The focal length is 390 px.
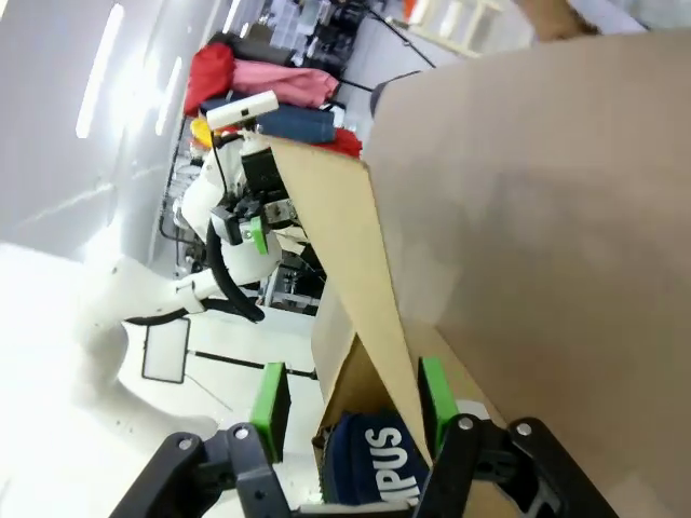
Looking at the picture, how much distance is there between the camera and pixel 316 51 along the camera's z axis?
587.5 centimetres

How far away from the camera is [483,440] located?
3.75 inches

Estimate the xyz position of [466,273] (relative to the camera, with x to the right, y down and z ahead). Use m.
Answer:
(0.113, 0.006, 0.358)

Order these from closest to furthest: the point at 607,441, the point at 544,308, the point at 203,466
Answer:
the point at 203,466, the point at 607,441, the point at 544,308

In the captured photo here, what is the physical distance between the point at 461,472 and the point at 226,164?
0.426m

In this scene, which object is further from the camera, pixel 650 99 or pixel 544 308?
pixel 544 308

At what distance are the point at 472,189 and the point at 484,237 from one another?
0.063 metres

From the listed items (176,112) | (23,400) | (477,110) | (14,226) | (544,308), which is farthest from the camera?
(176,112)

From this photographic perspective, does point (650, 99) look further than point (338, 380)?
No

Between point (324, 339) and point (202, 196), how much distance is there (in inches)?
16.06

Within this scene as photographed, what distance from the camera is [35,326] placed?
1.273 meters

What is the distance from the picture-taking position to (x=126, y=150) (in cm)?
369.9

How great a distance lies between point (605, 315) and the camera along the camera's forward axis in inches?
7.86

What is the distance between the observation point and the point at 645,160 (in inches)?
7.15

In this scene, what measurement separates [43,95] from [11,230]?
2.983ft

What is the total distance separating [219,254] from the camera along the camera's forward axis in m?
0.446

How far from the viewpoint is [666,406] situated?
0.469 ft

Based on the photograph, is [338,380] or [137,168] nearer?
[338,380]

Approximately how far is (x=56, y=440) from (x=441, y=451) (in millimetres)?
1810

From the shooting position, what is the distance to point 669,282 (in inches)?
6.22

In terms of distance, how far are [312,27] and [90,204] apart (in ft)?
15.116

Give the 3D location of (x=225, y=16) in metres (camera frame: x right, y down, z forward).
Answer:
(-2.038, -4.186, 5.397)

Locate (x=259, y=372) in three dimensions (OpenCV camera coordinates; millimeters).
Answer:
(-249, 303, 1073)
